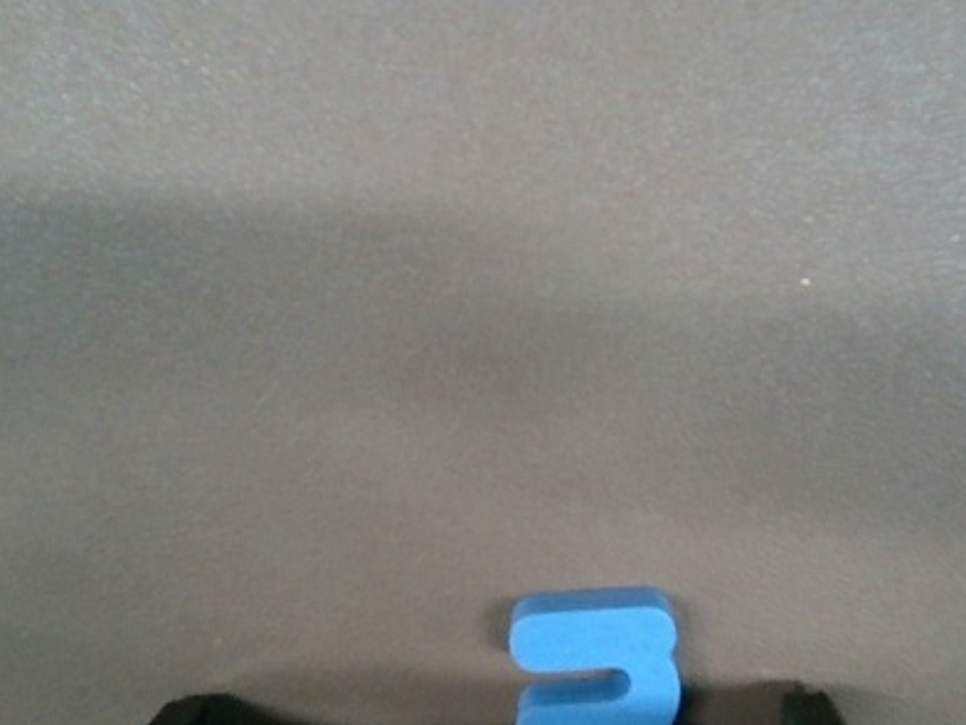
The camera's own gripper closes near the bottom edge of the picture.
Which way is the small blue letter seen at (602, 686) from the hand, and how far along each of the hand's axes? I need it in centimetres.
right by 1.6 cm; up by 1.3 cm; back by 1.9 cm

